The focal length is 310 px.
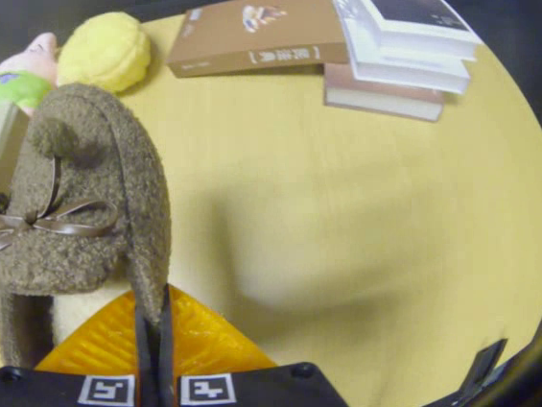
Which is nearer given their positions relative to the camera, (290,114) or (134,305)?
(134,305)

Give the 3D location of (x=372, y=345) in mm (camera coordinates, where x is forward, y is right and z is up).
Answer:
(295, 124, -170)

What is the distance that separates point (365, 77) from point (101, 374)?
41.6 cm

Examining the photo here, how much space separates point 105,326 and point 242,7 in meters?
0.54

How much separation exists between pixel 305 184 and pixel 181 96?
0.24 m

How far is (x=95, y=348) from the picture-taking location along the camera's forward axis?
84 millimetres

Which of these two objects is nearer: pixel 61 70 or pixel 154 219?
pixel 154 219

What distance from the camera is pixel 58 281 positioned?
0.325 ft

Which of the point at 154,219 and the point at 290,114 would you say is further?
the point at 290,114

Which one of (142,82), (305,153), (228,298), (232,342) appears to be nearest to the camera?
(232,342)

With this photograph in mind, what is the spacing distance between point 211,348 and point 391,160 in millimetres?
337

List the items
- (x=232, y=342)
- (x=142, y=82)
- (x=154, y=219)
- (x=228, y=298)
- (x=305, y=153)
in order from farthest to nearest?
(x=142, y=82), (x=305, y=153), (x=228, y=298), (x=154, y=219), (x=232, y=342)

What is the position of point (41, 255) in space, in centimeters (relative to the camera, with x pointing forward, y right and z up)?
(10.1, -9.0, -2.8)

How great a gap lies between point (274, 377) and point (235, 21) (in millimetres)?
505

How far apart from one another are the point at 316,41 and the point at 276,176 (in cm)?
20.6

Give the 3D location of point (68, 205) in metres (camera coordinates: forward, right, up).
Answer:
(0.112, -0.083, -0.003)

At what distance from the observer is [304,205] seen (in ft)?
1.16

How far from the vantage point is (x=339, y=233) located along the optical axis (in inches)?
13.39

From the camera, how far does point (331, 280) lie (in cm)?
32.3

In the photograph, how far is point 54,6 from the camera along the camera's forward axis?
0.49 meters

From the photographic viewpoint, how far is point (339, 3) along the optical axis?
0.40 metres

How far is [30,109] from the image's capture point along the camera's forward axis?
38.5 centimetres

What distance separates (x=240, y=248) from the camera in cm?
34.0
